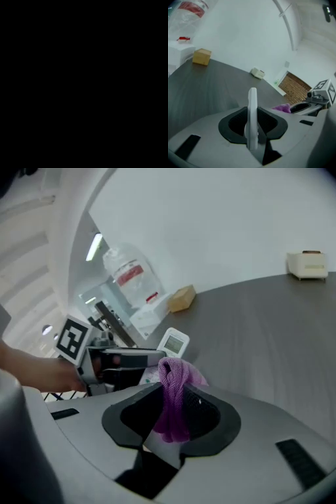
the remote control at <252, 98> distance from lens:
10.9cm.
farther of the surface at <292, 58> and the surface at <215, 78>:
The surface at <292, 58>.
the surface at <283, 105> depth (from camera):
11.5cm.
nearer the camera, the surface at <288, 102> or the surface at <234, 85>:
The surface at <234, 85>.
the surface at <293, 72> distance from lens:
133.7cm.
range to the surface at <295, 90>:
133.8cm.
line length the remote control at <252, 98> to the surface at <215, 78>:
24.0cm.
